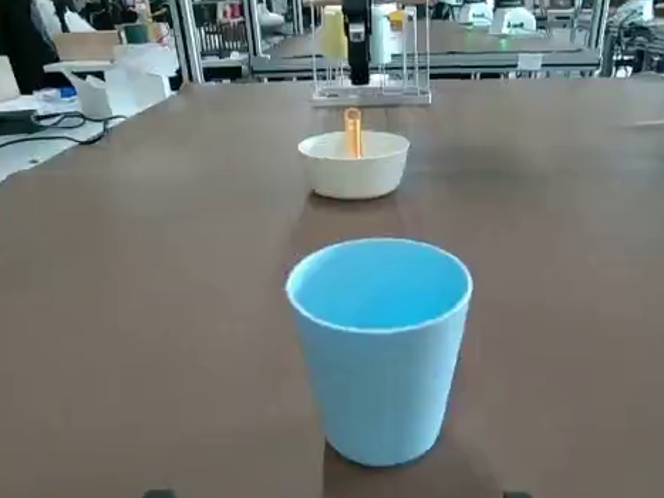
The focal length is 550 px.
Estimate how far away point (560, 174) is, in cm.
63.4
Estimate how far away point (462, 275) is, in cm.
22.9
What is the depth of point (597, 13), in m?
1.970
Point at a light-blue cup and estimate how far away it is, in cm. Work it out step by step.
Position in the image: (380, 305)
Edges: (367, 240), (423, 453)
Apparent span = √((423 - 367)² + (453 - 240)²) = 220 px
Actual span ≈ 10.1 cm
Distance = focal length · actual span / apparent span = 550 · 10.1 / 220 = 25.2 cm
